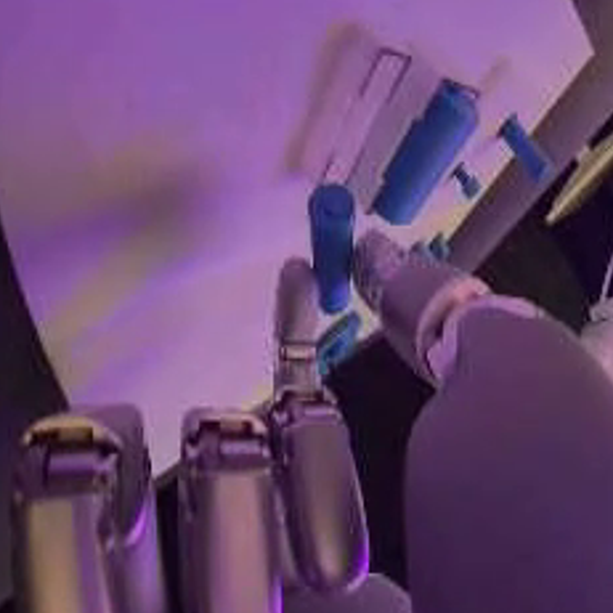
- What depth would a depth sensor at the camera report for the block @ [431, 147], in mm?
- Approximately 147 mm.
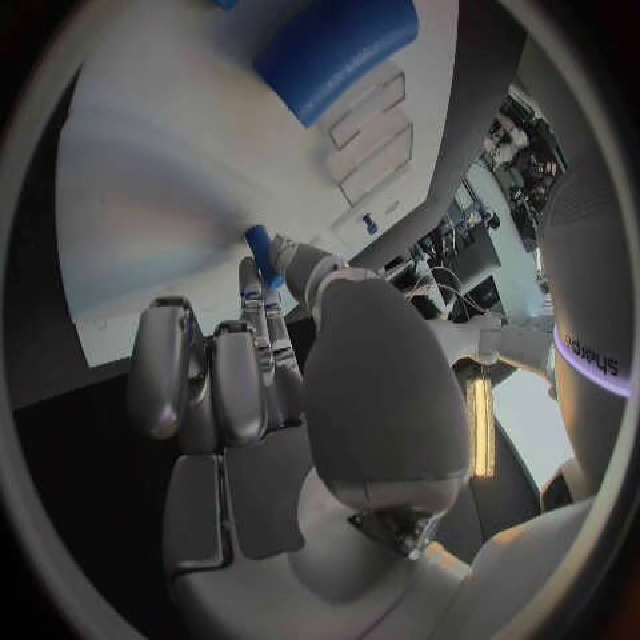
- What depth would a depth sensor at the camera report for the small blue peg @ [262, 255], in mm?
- Approximately 116 mm.
